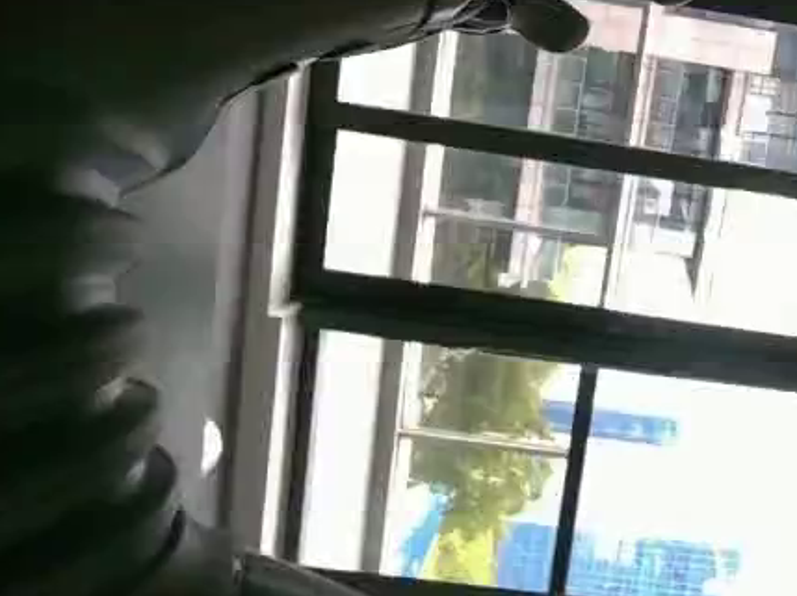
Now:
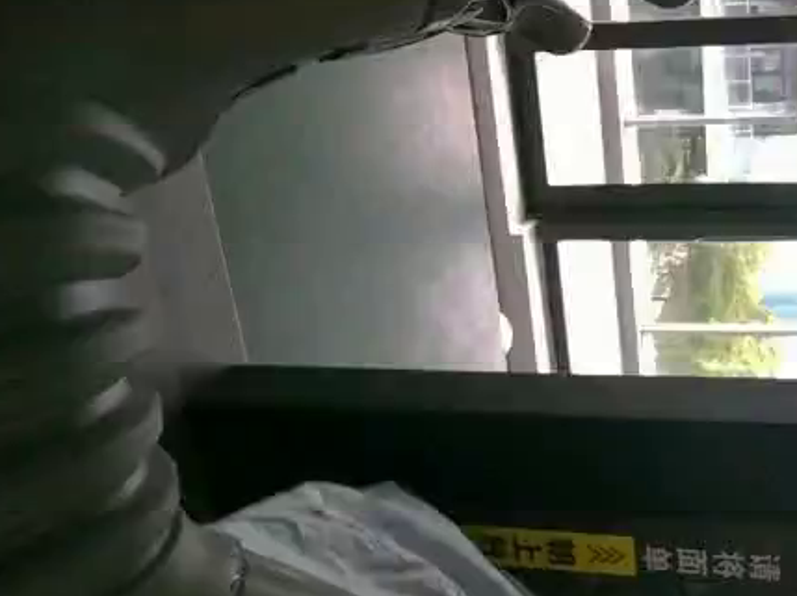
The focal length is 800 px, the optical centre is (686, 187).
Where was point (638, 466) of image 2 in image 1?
out of view
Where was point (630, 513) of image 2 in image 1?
out of view
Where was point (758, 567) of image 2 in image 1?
out of view
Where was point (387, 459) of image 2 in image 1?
out of view
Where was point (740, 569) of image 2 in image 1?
out of view
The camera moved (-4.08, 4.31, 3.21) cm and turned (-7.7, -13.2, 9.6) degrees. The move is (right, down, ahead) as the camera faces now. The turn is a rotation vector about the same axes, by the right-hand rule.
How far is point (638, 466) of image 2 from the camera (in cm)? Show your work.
In image 1: out of view, so can't triangulate
Estimated depth ≈ 33.9 cm
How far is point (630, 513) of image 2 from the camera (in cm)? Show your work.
In image 1: out of view, so can't triangulate
Estimated depth ≈ 34.6 cm
